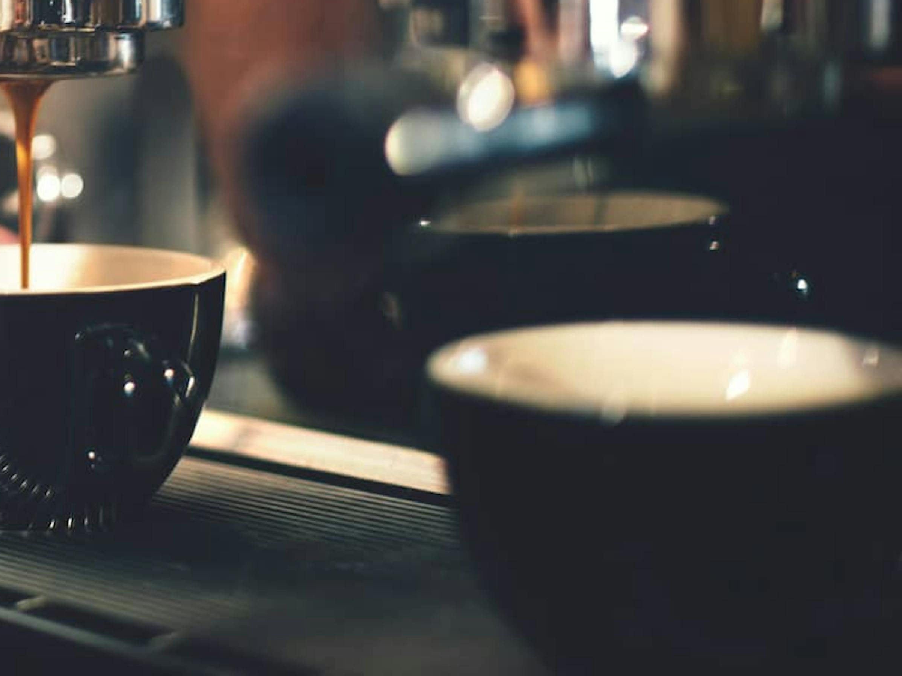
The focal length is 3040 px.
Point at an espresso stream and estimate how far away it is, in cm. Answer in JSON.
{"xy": [23, 156], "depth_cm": 73.5}
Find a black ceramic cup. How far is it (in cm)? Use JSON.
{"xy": [28, 375], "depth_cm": 67.2}
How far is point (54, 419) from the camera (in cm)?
67.5
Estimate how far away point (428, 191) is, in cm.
81.0
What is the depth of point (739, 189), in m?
0.735
